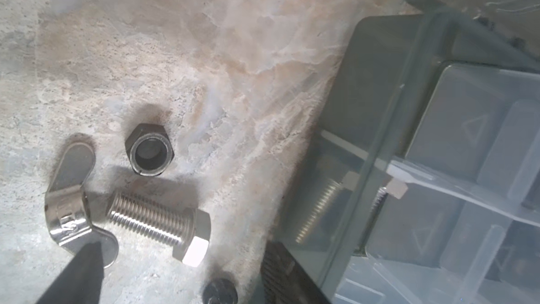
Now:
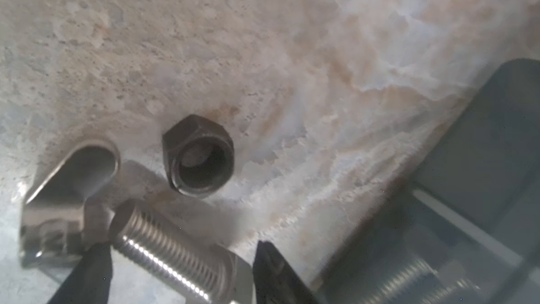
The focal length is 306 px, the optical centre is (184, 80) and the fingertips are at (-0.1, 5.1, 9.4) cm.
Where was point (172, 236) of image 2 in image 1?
[146, 206]
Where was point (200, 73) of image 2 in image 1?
[137, 96]
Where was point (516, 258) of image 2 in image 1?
[366, 155]
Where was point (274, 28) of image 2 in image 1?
[177, 53]
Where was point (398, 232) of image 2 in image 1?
[316, 165]
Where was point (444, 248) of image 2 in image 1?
[344, 167]
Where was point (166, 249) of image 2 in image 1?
[144, 215]
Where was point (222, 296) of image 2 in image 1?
[188, 236]
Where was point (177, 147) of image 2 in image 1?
[133, 147]
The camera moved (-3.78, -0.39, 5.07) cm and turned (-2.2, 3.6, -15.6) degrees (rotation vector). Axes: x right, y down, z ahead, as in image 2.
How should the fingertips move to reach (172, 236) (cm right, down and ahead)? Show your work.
Same point in image 1: (146, 206)
Lens distortion: small
Without the rotation = (146, 206) rotated by (2.2, -3.6, 15.6) degrees = (96, 177)
Disparity in x = 96 - 172 = -76 px
Pixels from centre = 96 - 184 = -88 px
Depth = (focal length * move right - pixels from centre * move ahead) / disparity = (306 * (-3.78) - (-88) * 5.07) / (-76) = (-1156.68 - (-446.16)) / (-76) = -710.52 / (-76) = 9.3 cm
Right of the camera ~ -0.3 cm
Down from the camera ~ 4.4 cm
From the fingertips = (right, down, depth) - fingertips = (-0.3, 4.4, 9.3) - (-0.1, 5.1, 9.4) = (-0.2, -0.7, -0.1) cm
Between the fingers? yes
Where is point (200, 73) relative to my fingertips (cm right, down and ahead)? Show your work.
Same point in image 1: (137, 96)
Lens distortion: small
Without the rotation = (137, 96) rotated by (2.2, -3.6, 15.6) degrees = (116, 69)
Disparity in x = 116 - 200 = -84 px
Pixels from centre = 116 - 184 = -68 px
Depth = (focal length * move right - pixels from centre * move ahead) / disparity = (306 * (-3.78) - (-68) * 5.07) / (-84) = (-1156.68 - (-344.76)) / (-84) = -811.92 / (-84) = 9.7 cm
Right of the camera = (x - centre x) * depth / focal length = (200 - 184) * 9.7 / 306 = 0.5 cm
Down from the camera = (y - centre y) * depth / focal length = (73 - 80) * 9.7 / 306 = -0.2 cm
From the fingertips = (right, down, depth) - fingertips = (0.5, -0.2, 9.7) - (-0.1, 5.1, 9.4) = (0.6, -5.3, 0.3) cm
Between the fingers? no
